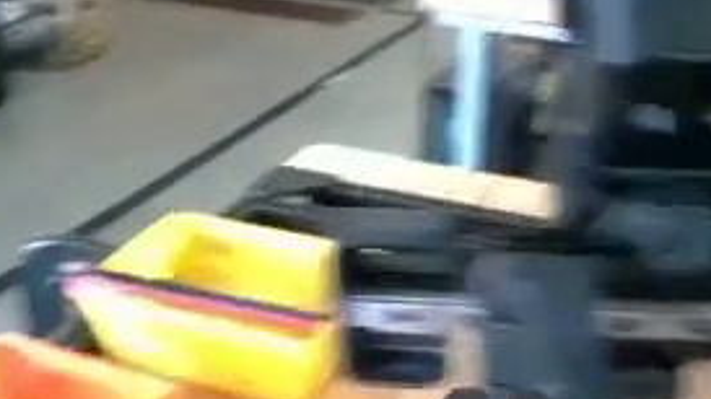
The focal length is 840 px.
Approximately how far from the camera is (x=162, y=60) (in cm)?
422.2

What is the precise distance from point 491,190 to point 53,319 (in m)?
0.369

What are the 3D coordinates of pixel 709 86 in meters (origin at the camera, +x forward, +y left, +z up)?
(0.205, -0.088, 0.028)

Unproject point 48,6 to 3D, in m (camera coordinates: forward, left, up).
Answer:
(4.396, 1.501, 0.938)

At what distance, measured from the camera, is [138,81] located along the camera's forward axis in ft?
12.891

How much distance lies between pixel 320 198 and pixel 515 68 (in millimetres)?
1043

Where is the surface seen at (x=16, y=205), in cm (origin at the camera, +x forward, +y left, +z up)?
(276.3, 106.2, -2.8)

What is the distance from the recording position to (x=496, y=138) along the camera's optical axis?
1.710 metres

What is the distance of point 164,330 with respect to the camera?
489 millimetres

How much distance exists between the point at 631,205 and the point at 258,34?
4.533 meters

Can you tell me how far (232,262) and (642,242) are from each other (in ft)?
1.297

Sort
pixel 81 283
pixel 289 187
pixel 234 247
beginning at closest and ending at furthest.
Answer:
pixel 81 283 → pixel 234 247 → pixel 289 187

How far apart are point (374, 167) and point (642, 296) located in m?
0.571

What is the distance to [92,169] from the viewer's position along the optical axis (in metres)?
3.018

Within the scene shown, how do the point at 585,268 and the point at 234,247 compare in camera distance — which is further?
the point at 234,247

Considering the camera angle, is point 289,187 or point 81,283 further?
point 289,187

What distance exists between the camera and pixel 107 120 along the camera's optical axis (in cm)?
347.6

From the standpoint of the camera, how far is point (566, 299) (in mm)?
216

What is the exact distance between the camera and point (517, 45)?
1.635 meters

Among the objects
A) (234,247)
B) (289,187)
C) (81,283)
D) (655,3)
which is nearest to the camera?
(655,3)

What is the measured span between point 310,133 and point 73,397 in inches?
113.19

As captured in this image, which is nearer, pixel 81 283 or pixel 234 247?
pixel 81 283

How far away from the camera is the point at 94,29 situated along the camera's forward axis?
4.558m
